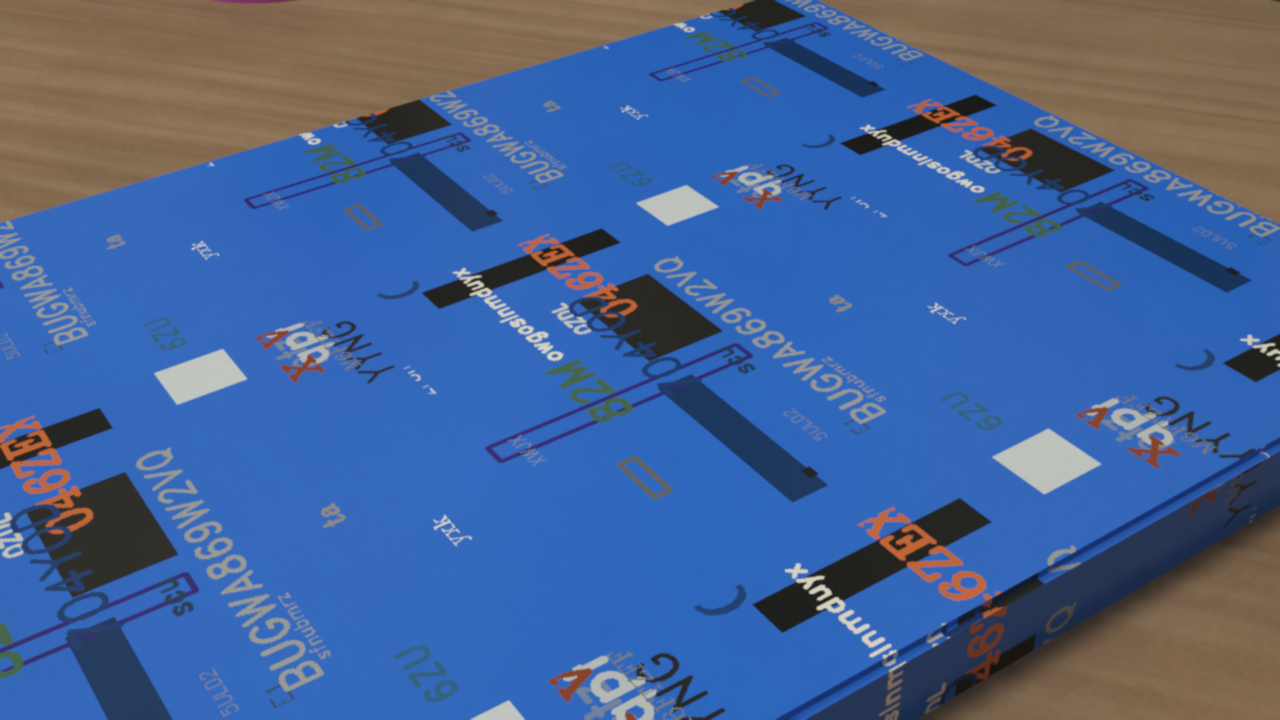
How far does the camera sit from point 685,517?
0.565ft

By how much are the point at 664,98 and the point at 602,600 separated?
119mm

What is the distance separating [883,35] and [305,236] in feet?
0.372

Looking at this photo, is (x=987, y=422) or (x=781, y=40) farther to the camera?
(x=781, y=40)

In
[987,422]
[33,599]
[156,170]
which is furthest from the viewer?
[156,170]

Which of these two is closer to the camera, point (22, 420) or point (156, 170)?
point (22, 420)

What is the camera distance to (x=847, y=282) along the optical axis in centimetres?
21.1

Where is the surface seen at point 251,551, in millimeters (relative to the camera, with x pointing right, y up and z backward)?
(-42, -21, -169)

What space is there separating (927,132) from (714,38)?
0.164 feet

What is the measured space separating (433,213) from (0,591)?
8.7 centimetres

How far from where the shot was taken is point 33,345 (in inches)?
7.99

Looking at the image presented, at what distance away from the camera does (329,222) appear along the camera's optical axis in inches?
8.95

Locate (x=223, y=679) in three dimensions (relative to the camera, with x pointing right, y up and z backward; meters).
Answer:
(-0.041, -0.032, -0.154)

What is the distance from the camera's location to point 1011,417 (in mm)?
186

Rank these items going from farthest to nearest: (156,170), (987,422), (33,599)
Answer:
1. (156,170)
2. (987,422)
3. (33,599)

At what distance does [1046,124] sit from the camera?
0.813 feet

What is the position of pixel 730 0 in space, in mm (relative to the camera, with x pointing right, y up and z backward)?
(19, 74, -320)

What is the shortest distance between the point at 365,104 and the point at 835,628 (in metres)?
0.162

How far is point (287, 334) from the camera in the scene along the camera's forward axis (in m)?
0.204

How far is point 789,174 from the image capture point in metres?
0.236

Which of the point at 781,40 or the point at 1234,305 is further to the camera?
the point at 781,40

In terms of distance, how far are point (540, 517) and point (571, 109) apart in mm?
102

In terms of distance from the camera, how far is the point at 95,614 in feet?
0.531
